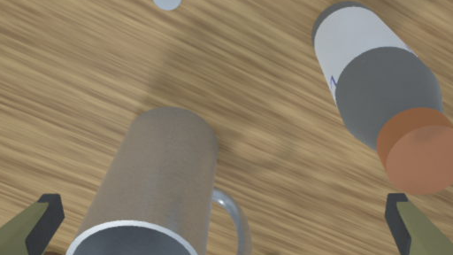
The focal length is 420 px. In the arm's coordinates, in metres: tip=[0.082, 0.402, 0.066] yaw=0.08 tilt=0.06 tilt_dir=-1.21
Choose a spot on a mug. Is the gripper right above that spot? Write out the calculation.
Mug: pixel (161, 198)
Going straight down, the gripper lands at: (237, 39)
Gap right in the image ≈ -0.037 m
Gap up in the image ≈ -0.052 m
Image right, in the arm's axes = (cos(yaw), sin(yaw)) = (cos(0.08), sin(0.08)) = (0.997, 0.080)
Image up, in the arm's axes = (-sin(yaw), cos(yaw)) = (-0.080, 0.997)
Move = gap right × image right + gap up × image up = -0.037 × (0.997, 0.080) + (-0.052) × (-0.080, 0.997) = (-0.033, -0.055) m
Goal = tip + move = (0.082, 0.402) + (-0.033, -0.055) = (0.049, 0.347) m
Distance to move = √((-0.033)² + (-0.055)²) = 0.064 m
Lined up (within 0.02 m)? 0.064 ≥ 0.02, so no
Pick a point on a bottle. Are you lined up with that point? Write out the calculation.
Bottle: pixel (388, 98)
Going straight down, the gripper lands at: (237, 39)
Gap right in the image ≈ 0.063 m
Gap up in the image ≈ 0.016 m, after correcting for the viewing angle (in raw pixels, the point is below the landing spot)
Image right, in the arm's axes = (cos(yaw), sin(yaw)) = (cos(0.08), sin(0.08)) = (0.997, 0.080)
Image up, in the arm's axes = (-sin(yaw), cos(yaw)) = (-0.080, 0.997)
Move = gap right × image right + gap up × image up = 0.063 × (0.997, 0.080) + 0.016 × (-0.080, 0.997) = (0.062, 0.021) m
Goal = tip + move = (0.082, 0.402) + (0.062, 0.021) = (0.144, 0.423) m
Distance to move = √(0.062² + 0.021²) = 0.065 m
Lined up (within 0.02 m)? 0.065 ≥ 0.02, so no
